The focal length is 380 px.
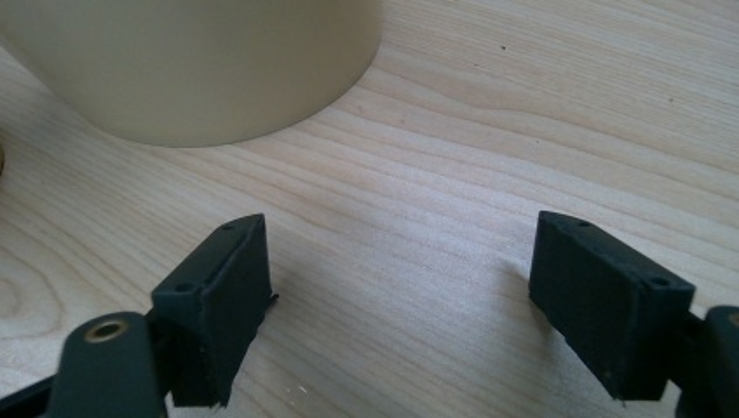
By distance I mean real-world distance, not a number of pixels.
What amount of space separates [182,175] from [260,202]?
1.15 inches

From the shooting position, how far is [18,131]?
0.435ft

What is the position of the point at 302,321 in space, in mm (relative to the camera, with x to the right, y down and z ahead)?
(-18, 30, 100)

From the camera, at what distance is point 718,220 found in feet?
0.377

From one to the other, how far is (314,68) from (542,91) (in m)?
0.086

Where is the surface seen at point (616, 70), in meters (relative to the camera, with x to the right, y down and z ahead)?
(0.097, -0.054, 0.148)

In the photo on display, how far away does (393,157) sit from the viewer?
0.127m

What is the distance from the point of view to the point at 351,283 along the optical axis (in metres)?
0.105

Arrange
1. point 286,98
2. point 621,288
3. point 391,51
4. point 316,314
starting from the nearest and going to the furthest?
point 621,288
point 316,314
point 286,98
point 391,51

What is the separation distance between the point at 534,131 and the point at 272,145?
91 millimetres

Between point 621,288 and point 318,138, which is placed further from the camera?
point 318,138

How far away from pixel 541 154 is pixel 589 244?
6.4 centimetres

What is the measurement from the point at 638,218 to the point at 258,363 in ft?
0.387

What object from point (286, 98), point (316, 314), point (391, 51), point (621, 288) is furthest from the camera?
point (391, 51)

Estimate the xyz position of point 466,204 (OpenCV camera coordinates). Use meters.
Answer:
(0.030, -0.001, 0.118)

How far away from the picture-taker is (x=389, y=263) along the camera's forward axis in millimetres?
108

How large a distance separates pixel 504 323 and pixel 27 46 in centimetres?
14.6

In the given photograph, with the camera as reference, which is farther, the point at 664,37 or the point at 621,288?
the point at 664,37

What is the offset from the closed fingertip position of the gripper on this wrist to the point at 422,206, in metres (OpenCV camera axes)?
(0.008, -0.007, 0.005)

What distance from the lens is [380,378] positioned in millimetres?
93

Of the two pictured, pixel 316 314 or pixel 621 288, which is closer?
pixel 621 288

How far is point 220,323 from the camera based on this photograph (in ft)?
0.207

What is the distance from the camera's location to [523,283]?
0.105 m

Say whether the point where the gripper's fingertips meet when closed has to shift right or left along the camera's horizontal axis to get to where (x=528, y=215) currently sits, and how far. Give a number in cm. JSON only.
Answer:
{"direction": "right", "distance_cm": 4.0}

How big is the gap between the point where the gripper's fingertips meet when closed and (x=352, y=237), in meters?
0.014

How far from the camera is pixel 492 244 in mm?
111

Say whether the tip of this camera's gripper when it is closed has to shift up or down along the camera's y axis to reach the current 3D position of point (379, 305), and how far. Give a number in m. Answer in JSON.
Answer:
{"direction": "down", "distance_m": 0.020}
